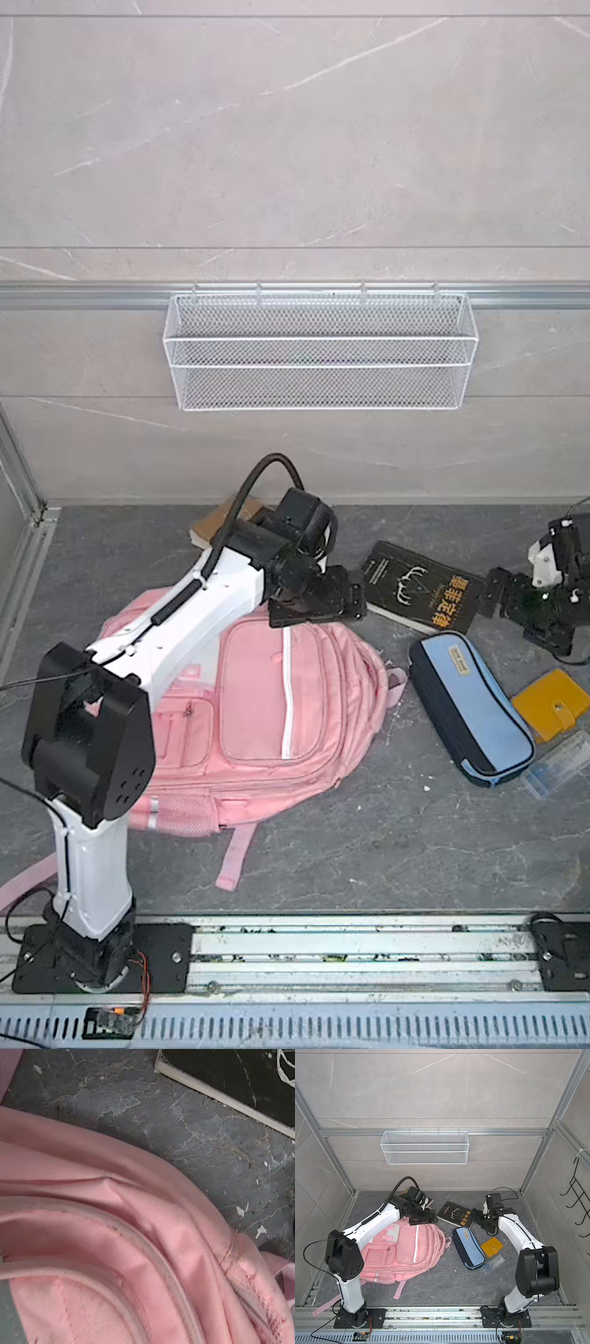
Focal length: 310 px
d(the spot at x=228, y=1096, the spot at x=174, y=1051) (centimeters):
4
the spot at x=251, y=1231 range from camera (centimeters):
24
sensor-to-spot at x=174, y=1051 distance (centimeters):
22
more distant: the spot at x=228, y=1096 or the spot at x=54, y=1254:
spot at x=228, y=1096
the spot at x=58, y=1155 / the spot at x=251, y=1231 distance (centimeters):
15
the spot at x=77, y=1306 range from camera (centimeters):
16
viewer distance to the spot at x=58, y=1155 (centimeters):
20
